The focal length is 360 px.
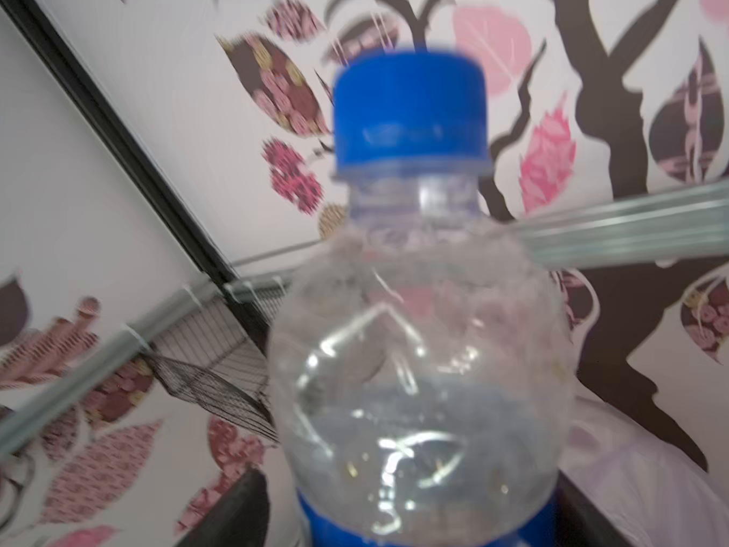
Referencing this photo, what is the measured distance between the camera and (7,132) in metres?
0.52

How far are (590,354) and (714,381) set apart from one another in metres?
0.09

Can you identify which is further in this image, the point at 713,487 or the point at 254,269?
the point at 254,269

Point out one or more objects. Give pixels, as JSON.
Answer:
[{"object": "clear bottle", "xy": [416, 361]}]

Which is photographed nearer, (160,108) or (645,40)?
(645,40)

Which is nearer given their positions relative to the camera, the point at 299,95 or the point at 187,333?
the point at 299,95

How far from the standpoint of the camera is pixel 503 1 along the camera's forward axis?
0.21m

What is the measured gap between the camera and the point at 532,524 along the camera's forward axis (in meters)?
0.07

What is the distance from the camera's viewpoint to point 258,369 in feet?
2.30

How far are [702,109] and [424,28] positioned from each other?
6.83 inches

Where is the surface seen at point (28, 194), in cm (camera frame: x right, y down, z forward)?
(-44.1, -9.7, 52.5)

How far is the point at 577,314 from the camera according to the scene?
0.31 metres

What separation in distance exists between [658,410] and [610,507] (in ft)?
0.33

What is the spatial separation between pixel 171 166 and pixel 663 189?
0.60 meters

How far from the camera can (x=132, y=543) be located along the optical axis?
571mm

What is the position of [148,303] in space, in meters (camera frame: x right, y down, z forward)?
(-0.334, 0.044, 0.602)

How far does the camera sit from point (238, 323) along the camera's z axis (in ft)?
2.22

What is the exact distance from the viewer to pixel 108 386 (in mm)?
564
